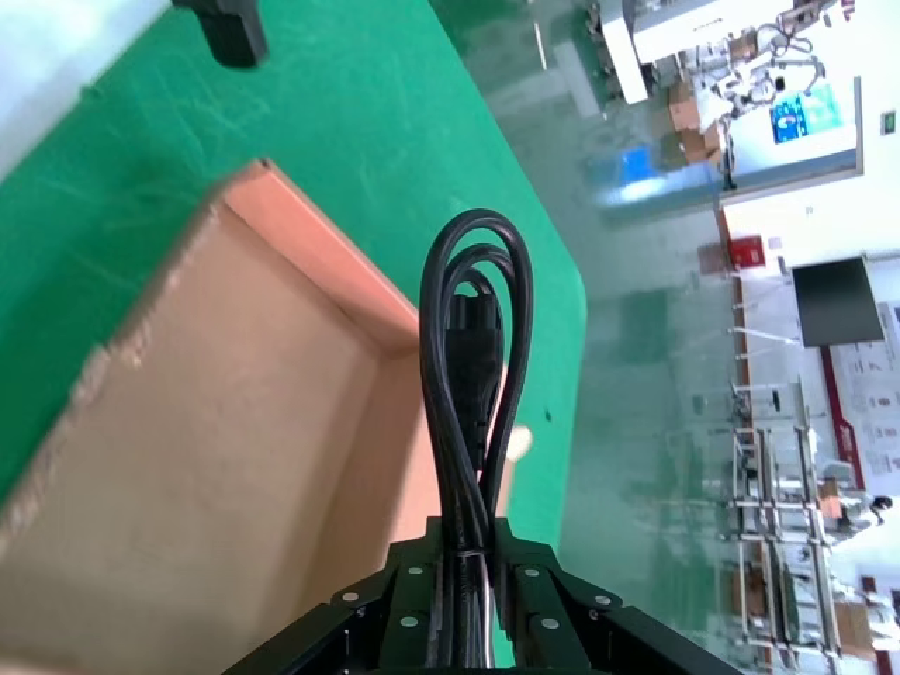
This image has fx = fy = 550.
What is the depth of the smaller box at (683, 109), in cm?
519.6
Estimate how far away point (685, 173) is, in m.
5.521
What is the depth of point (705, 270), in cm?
548.4
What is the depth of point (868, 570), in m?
4.283
